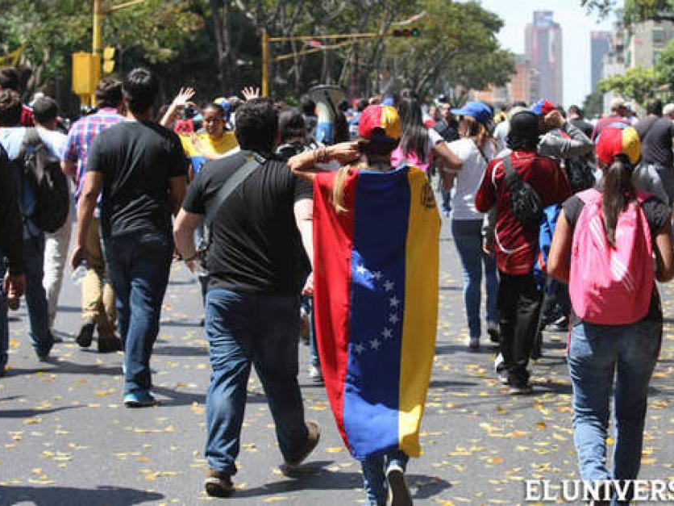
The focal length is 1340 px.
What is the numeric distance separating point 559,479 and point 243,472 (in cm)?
153

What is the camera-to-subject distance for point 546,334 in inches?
444

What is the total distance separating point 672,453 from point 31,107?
647 centimetres

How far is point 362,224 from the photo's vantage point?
17.9 ft

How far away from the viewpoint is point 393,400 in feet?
18.1

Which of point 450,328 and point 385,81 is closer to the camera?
point 450,328

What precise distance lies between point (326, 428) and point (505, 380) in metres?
1.82

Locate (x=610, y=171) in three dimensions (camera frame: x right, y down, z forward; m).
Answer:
(1.10, -0.33, 5.37)

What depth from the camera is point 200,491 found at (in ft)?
20.4

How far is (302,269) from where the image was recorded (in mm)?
6321

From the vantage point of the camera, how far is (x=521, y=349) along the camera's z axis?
8643mm

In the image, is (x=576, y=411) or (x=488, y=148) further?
(x=488, y=148)

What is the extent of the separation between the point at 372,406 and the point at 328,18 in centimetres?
4359

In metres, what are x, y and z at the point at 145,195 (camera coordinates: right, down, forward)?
(-1.17, -0.35, 8.18)

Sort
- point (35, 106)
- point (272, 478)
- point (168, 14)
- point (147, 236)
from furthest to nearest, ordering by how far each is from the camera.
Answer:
1. point (168, 14)
2. point (35, 106)
3. point (147, 236)
4. point (272, 478)

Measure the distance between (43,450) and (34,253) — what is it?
2847 millimetres

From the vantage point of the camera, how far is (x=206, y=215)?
6.32 m

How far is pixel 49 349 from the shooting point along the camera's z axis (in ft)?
32.2

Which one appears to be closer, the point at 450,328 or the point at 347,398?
the point at 347,398

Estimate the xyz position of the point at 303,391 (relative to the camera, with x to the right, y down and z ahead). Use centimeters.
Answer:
(-22, 90, 876)

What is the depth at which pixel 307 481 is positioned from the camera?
642 cm

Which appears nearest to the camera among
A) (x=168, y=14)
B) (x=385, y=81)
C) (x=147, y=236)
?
(x=147, y=236)

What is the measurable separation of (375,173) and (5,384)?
445 cm
